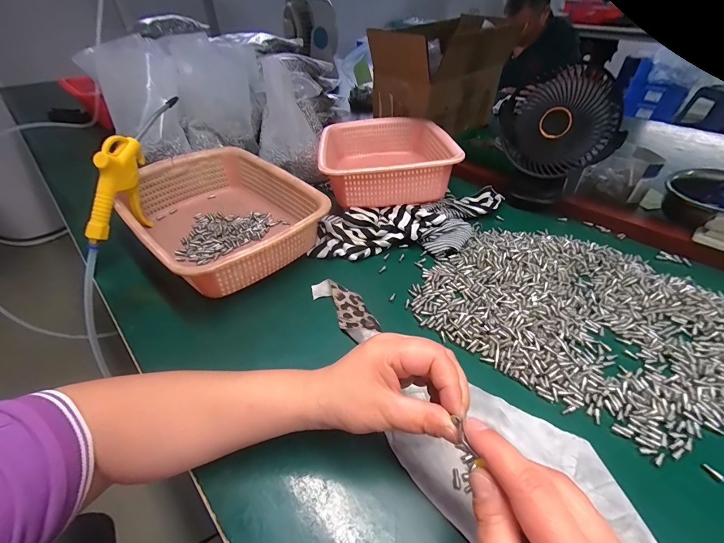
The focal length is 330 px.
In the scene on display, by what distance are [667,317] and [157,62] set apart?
2.833ft

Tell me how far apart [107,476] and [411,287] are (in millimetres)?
337

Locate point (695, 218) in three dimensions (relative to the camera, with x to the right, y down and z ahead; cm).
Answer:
(47.6, -7.5, 46.5)

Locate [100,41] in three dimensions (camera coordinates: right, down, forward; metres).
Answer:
(-0.556, -0.489, 0.695)

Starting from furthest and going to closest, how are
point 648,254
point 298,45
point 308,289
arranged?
point 298,45 → point 648,254 → point 308,289

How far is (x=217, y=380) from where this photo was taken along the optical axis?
0.263 m

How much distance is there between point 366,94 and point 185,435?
102.7 cm

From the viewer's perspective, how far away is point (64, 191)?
3.598ft

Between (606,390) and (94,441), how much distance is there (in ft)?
1.411

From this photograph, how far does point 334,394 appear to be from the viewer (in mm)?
229

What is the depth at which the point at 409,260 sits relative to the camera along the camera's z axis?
466 mm

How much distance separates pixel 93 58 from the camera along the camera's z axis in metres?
0.775

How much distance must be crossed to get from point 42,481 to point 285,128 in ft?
1.834

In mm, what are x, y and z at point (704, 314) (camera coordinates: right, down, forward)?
(389, 49, 371)

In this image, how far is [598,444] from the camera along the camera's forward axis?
0.280 m

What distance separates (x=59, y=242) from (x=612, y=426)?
2703 mm

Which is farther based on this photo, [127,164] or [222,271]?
[127,164]

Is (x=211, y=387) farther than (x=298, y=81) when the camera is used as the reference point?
No

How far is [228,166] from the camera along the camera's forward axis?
0.580 metres

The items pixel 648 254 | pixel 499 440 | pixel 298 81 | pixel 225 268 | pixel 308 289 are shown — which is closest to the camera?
pixel 499 440

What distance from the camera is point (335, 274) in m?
0.436

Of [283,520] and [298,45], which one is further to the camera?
[298,45]

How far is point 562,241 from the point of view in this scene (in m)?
0.475
